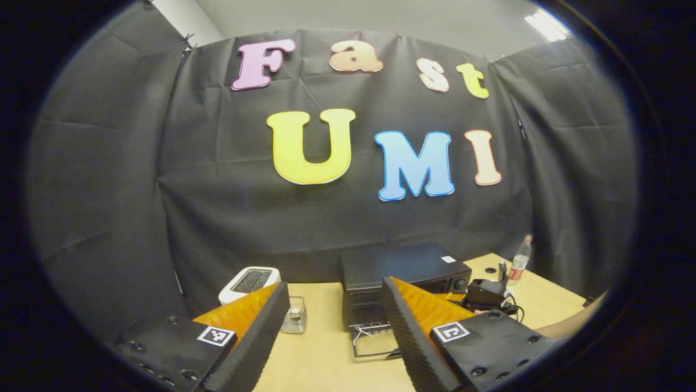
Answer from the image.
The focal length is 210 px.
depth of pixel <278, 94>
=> 28.5 inches or so.
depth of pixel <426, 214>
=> 33.3 inches or so.
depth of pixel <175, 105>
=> 23.7 inches or so.
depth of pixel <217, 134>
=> 26.7 inches or so.
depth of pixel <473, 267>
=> 30.3 inches or so.
